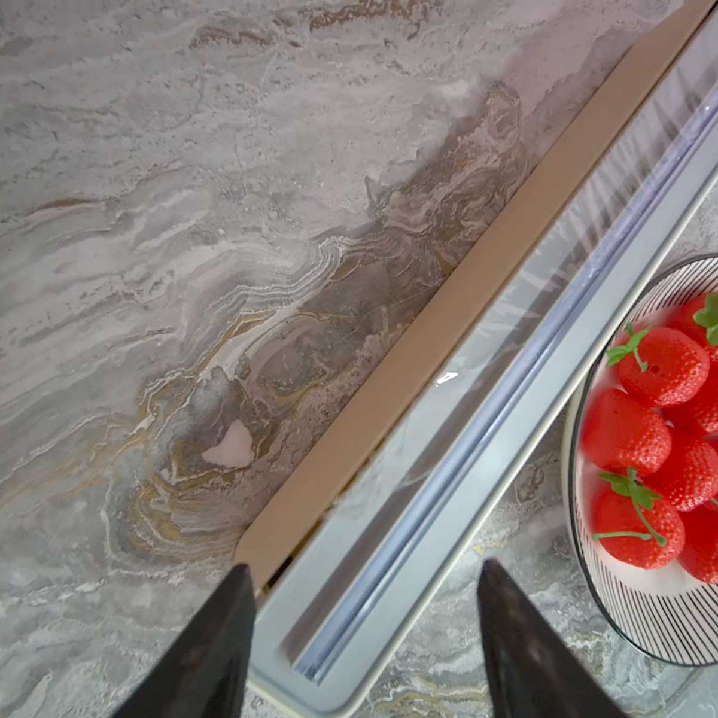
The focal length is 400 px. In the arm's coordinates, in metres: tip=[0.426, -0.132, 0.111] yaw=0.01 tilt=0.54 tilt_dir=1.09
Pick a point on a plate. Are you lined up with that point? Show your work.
Plate: at (673, 614)
Where the gripper would land: (337, 519)
Error right in the picture: about 0.199 m
Error up in the picture: about -0.087 m
Picture right, in the arm's axes = (cos(yaw), sin(yaw)) = (cos(0.01), sin(0.01)) = (1.000, 0.010)
Picture up, in the arm's axes = (-sin(yaw), cos(yaw)) = (-0.010, 1.000)
Move = error right * picture right + error up * picture up = 0.199 * (1.000, 0.010) + (-0.087) * (-0.010, 1.000) = (0.200, -0.085) m
New position = tip + move = (0.426, -0.132) + (0.200, -0.085) = (0.626, -0.217) m
Distance to move = sqrt(0.200^2 + (-0.085)^2) = 0.217 m
Lined up (within 0.02 m)? 0.217 >= 0.02, so no
